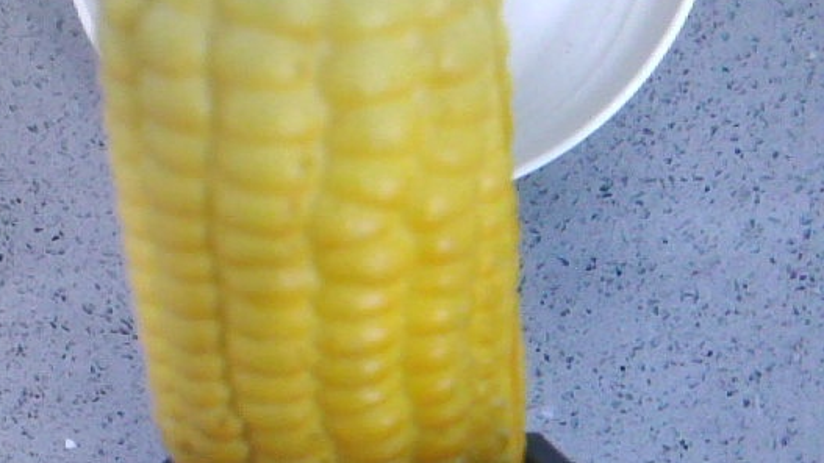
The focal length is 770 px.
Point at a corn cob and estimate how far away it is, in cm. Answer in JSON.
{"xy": [321, 315], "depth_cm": 7.9}
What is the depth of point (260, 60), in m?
0.070
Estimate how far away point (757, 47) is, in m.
0.244
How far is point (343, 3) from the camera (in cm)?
7.0
